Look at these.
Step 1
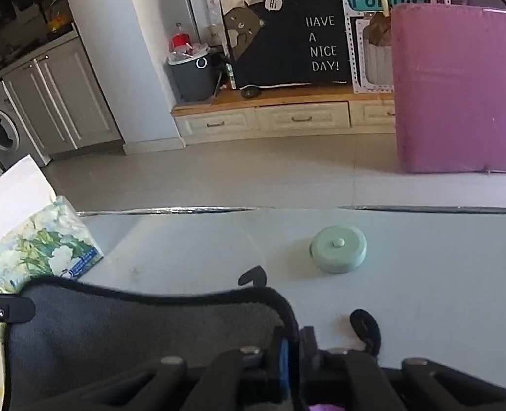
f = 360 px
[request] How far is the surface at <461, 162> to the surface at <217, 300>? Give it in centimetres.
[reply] 155.8
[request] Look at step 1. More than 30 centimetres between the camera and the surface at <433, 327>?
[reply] no
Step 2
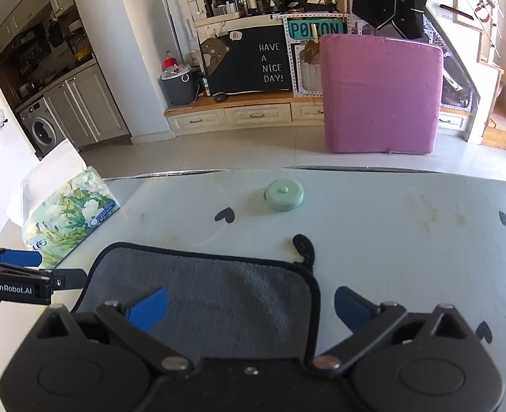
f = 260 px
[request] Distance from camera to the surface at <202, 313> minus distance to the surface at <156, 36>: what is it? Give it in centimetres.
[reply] -138.7
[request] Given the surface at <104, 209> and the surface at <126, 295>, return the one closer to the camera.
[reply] surface at <126, 295>
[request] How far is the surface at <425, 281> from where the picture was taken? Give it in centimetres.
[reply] 22.5
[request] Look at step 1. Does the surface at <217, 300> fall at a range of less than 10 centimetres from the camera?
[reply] no
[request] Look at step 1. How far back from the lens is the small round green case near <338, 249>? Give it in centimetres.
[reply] 31.7
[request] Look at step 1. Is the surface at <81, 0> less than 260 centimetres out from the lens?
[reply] yes
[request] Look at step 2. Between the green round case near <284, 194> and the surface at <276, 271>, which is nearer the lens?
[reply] surface at <276, 271>
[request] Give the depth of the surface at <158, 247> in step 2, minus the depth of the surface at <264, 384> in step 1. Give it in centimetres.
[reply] 24.0
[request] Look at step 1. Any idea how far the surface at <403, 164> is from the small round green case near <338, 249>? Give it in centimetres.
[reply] 135.4
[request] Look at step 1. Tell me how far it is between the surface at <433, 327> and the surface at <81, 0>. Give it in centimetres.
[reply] 216.6
